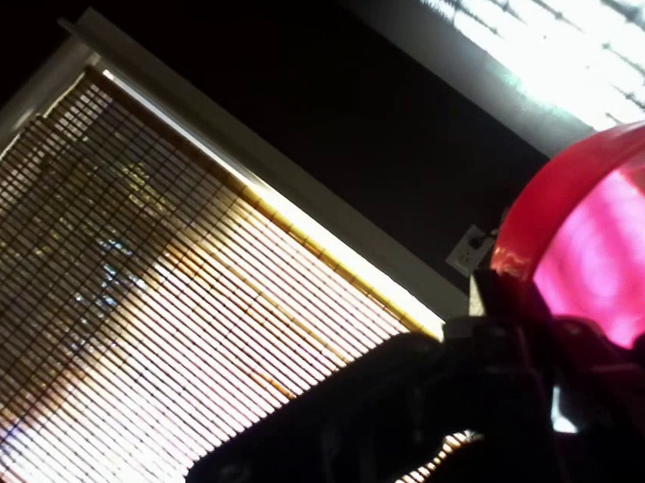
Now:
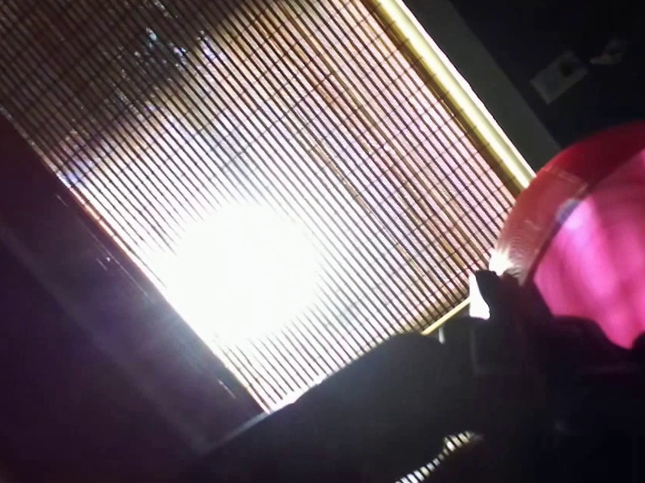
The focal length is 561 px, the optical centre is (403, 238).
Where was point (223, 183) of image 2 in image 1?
[166, 429]
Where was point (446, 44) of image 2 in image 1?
[360, 246]
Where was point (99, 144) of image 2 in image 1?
[34, 417]
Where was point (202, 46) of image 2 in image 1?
[130, 297]
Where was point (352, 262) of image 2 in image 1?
hidden
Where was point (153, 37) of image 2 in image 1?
[82, 299]
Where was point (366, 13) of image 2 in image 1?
[284, 235]
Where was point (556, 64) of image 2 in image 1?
[465, 239]
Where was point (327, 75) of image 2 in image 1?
[255, 297]
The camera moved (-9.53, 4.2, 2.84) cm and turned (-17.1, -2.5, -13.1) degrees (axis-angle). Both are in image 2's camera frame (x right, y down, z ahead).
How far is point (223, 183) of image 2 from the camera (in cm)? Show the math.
Match in image 1: (166, 429)
Lens distortion: small
Without the rotation = (166, 429) rotated by (17.1, 2.5, 13.1) degrees = (187, 203)
Parallax in x = 187 - 223 = -36 px
Pixels from centre = 187 - 403 = -216 px
Depth = (focal length · move right - pixels from centre · move ahead) / parallax = (561 · (-9.53) - (-216) · 2.84) / (-36) = (-5346.33 - (-613.44)) / (-36) = -4732.89 / (-36) = 131.5 cm
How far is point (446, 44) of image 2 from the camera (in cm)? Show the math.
Match in image 1: (360, 246)
Lens distortion: small
Without the rotation = (360, 246) rotated by (17.1, 2.5, 13.1) degrees = (402, 68)
Parallax in x = 402 - 446 = -44 px
Pixels from centre = 402 - 403 = -1 px
Depth = (focal length · move right - pixels from centre · move ahead) / parallax = (561 · (-9.53) - (-1) · 2.84) / (-44) = (-5346.33 - (-2.84)) / (-44) = -5343.49 / (-44) = 121.4 cm
